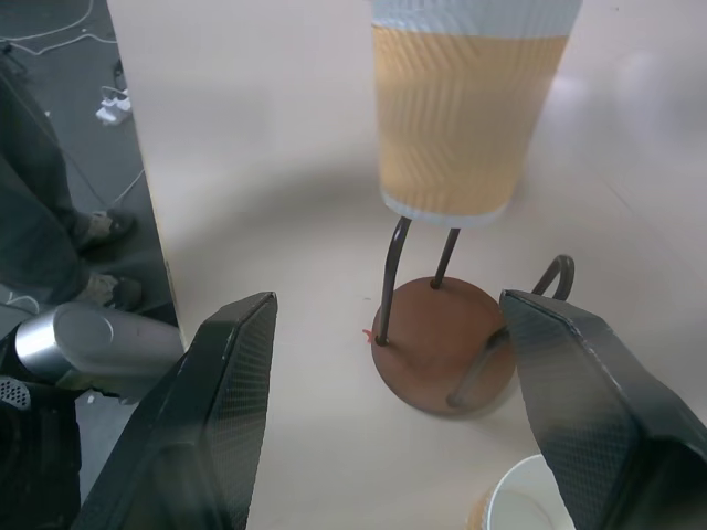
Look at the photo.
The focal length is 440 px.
* **sensor-to-point (267, 351) distance:** 3.8 in
* **d(point (604, 479), point (80, 360)):** 18.8 in
* **depth of point (50, 392):** 15.7 in
* **point (196, 287) to point (49, 512) straight line:** 8.7 in
* **closest between point (80, 360) and point (49, 512):** point (49, 512)
* **point (604, 479) depth from viewpoint:** 2.5 in
* **range point (267, 351) to point (276, 273):** 10.1 in
* **point (276, 273) depth:** 13.8 in
